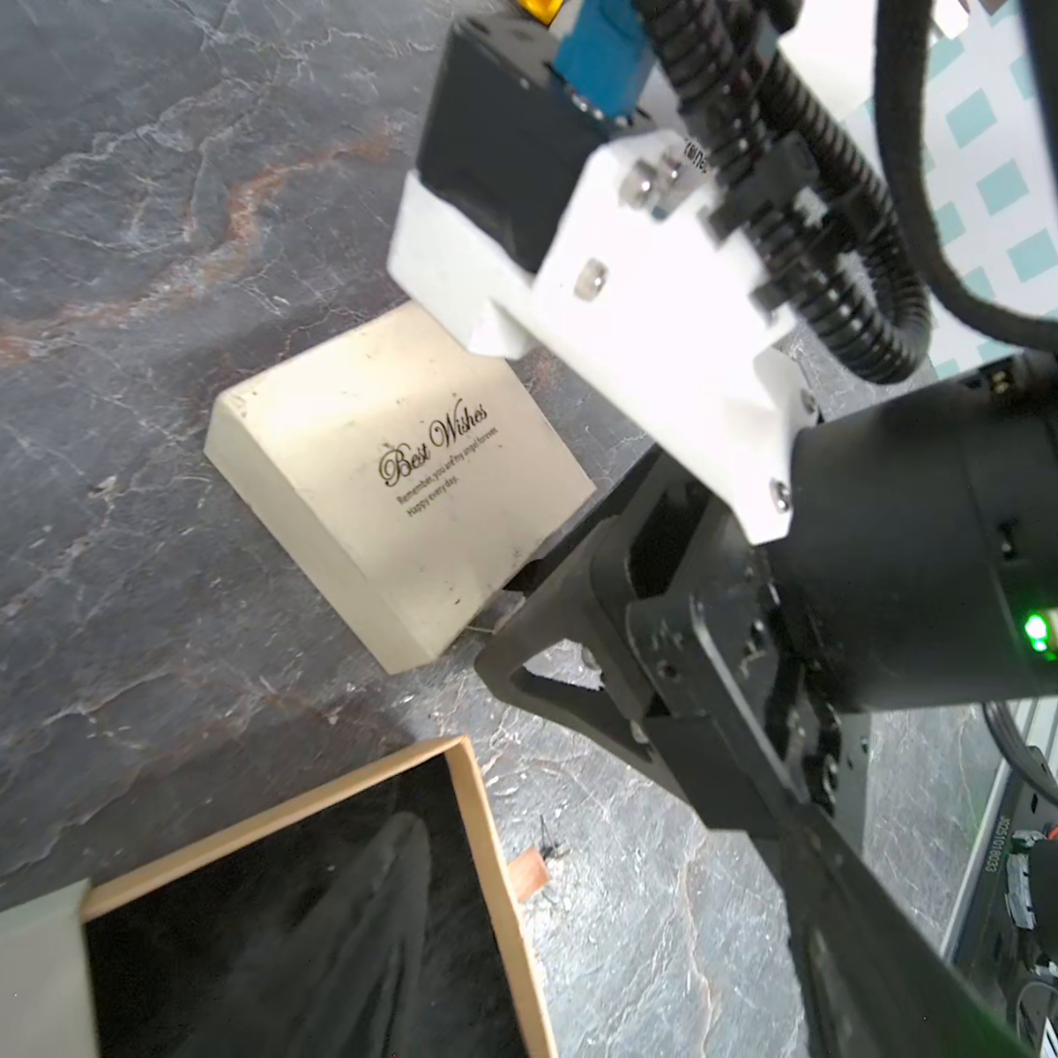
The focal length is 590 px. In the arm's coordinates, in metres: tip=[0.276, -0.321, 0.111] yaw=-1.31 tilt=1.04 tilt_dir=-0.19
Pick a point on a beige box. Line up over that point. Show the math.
Beige box: at (391, 453)
Spot straight below the gripper: (395, 825)
Error right in the picture ≈ -0.027 m
Error up in the picture ≈ 0.087 m
Picture right, in the arm's axes = (cos(yaw), sin(yaw)) = (cos(-1.31), sin(-1.31)) = (0.258, -0.966)
Picture up, in the arm's axes = (-sin(yaw), cos(yaw)) = (0.966, 0.258)
Move = error right × picture right + error up × picture up = -0.027 × (0.258, -0.966) + 0.087 × (0.966, 0.258) = (0.077, 0.049) m
Goal = tip + move = (0.276, -0.321) + (0.077, 0.049) = (0.353, -0.272) m
Distance to move = √(0.077² + 0.049²) = 0.091 m
Lined up before the move (within 0.02 m)? 0.091 ≥ 0.02, so no
